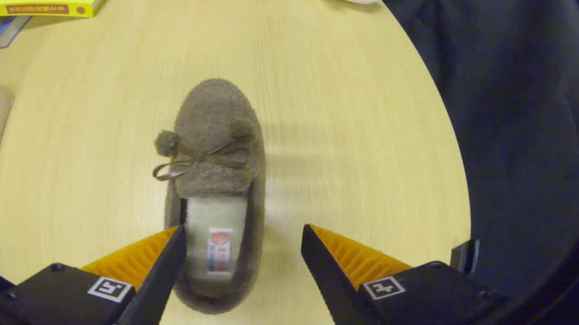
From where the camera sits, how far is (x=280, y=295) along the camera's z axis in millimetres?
207

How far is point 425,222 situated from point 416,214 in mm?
23

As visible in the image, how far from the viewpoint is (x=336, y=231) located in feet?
0.796

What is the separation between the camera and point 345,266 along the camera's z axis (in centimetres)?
10.6

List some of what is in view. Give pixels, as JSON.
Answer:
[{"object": "shoe", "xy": [215, 202]}]

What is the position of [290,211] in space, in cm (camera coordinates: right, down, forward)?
(0.2, 5.5, 23.6)

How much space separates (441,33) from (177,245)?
0.977 meters

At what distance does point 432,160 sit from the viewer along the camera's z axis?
1.039ft

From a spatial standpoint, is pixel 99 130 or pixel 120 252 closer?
pixel 120 252

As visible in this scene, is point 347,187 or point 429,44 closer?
point 347,187

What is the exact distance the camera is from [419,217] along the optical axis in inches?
10.99

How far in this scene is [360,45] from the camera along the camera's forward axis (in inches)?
14.01

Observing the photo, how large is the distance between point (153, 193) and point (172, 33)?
25.6cm

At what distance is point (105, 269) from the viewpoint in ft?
0.253

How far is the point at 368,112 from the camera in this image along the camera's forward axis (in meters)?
0.306

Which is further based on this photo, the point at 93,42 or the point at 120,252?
the point at 93,42

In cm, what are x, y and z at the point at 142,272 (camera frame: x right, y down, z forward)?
(-6.2, 6.1, 8.5)

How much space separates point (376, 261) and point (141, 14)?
457 mm
